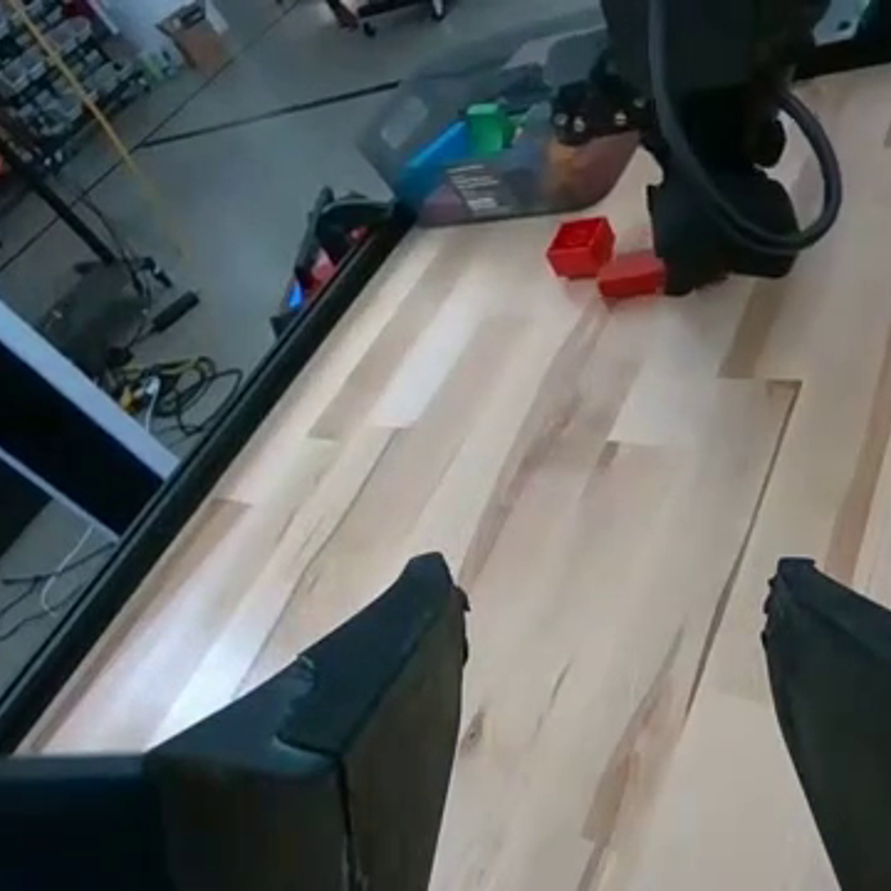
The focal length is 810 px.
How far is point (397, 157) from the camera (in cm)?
60.8
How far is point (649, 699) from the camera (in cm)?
30.3
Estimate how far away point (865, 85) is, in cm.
50.5
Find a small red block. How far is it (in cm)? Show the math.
Position in the image: (582, 238)
Edges: (548, 248), (612, 248)
Apparent size = 612 - 548 = 64 px
Actual size ≈ 4.0 cm
Distance = focal length * actual size / apparent size = 810 * 4.0 / 64 = 50.6 cm
